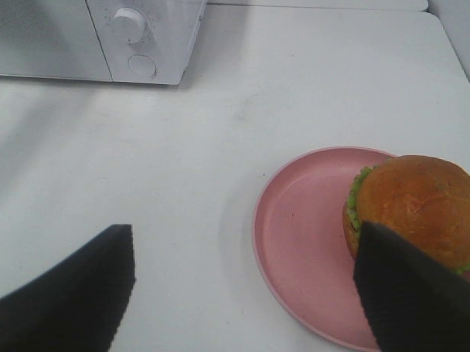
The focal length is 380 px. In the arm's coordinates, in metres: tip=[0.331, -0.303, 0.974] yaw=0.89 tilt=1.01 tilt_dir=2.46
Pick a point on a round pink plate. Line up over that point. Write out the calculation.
Round pink plate: pixel (299, 236)
Where the gripper would land: below the image
Error right in the image ≈ 0.060 m
Error up in the image ≈ 0.115 m
Image right, in the arm's axes = (cos(yaw), sin(yaw)) = (cos(0.89), sin(0.89)) = (0.629, 0.777)
Image up, in the arm's axes = (-sin(yaw), cos(yaw)) = (-0.777, 0.629)
Move = error right × image right + error up × image up = 0.060 × (0.629, 0.777) + 0.115 × (-0.777, 0.629) = (-0.052, 0.119) m
Goal = tip + move = (0.331, -0.303) + (-0.052, 0.119) = (0.279, -0.184) m
Length of the move = √((-0.052)² + 0.119²) = 0.130 m
Lined up to begin with (within 0.02 m)? 0.130 ≥ 0.02, so no
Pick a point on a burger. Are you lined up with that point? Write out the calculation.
Burger: pixel (422, 206)
Where the gripper would land: below the image
Error right in the image ≈ 0.135 m
Error up in the image ≈ 0.092 m
Image right, in the arm's axes = (cos(yaw), sin(yaw)) = (cos(0.89), sin(0.89)) = (0.629, 0.777)
Image up, in the arm's axes = (-sin(yaw), cos(yaw)) = (-0.777, 0.629)
Move = error right × image right + error up × image up = 0.135 × (0.629, 0.777) + 0.092 × (-0.777, 0.629) = (0.013, 0.163) m
Goal = tip + move = (0.331, -0.303) + (0.013, 0.163) = (0.344, -0.140) m
Length of the move = √(0.013² + 0.163²) = 0.164 m
Lined up (within 0.02 m)? 0.164 ≥ 0.02, so no
